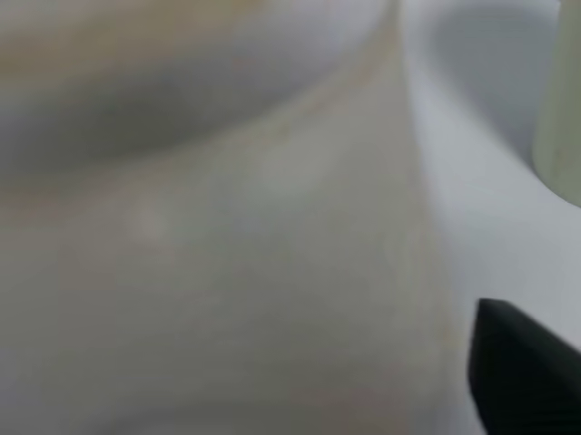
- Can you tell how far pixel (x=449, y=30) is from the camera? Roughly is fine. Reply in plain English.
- Pixel (x=449, y=30) appears at a camera distance of 0.22 metres.
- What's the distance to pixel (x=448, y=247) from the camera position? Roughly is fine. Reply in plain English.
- From where the picture was taken, pixel (x=448, y=247) is about 0.15 metres away.
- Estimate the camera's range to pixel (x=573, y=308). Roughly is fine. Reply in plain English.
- The distance from the camera to pixel (x=573, y=308) comes out to 0.14 metres.
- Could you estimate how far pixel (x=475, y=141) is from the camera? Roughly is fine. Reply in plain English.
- From the viewpoint of this photo, pixel (x=475, y=141) is 0.18 metres away.
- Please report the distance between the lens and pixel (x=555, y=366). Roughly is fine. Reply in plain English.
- From the lens, pixel (x=555, y=366) is about 0.10 metres away.
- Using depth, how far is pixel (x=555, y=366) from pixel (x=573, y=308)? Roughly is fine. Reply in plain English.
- The distance from pixel (x=555, y=366) to pixel (x=573, y=308) is 0.04 metres.
